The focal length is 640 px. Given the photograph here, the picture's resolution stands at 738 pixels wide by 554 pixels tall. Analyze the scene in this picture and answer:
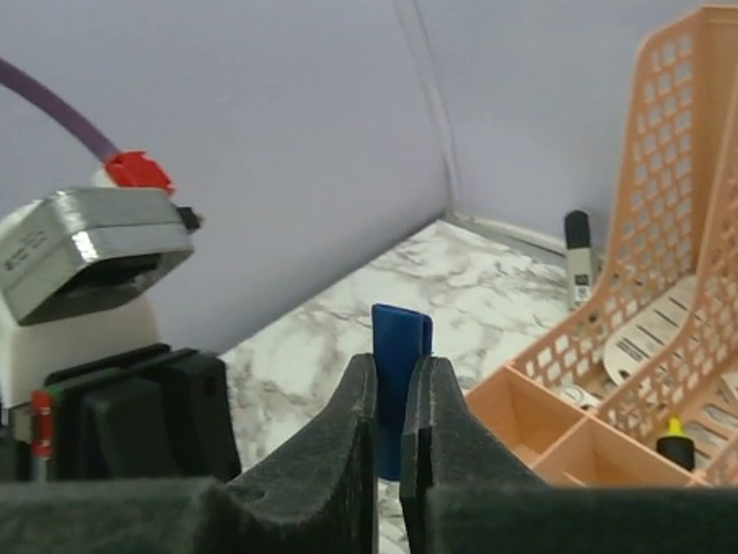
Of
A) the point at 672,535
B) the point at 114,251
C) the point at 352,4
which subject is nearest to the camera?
the point at 672,535

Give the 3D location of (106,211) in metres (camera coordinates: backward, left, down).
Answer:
(-0.184, 0.072, -0.018)

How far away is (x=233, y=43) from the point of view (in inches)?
27.12

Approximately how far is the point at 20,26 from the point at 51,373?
50.4 centimetres

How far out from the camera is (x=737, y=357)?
51.5 centimetres

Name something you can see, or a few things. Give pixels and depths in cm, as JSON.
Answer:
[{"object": "blue cap", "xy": [399, 359], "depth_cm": 14.3}]

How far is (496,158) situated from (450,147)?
9.0 centimetres

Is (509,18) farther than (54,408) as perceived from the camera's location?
Yes

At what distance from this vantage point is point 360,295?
0.78m

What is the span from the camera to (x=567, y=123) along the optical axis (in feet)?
2.15

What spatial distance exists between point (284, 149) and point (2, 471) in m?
0.59

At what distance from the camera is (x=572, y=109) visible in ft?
2.10

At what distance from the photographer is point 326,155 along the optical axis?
31.01 inches

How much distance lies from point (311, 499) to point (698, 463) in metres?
0.47

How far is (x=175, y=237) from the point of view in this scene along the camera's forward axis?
20.0cm

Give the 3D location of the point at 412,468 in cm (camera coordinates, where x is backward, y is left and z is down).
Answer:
(-8.3, -0.6, 2.5)

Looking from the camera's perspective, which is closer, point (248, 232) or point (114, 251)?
point (114, 251)

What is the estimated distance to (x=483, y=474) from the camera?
0.08 metres
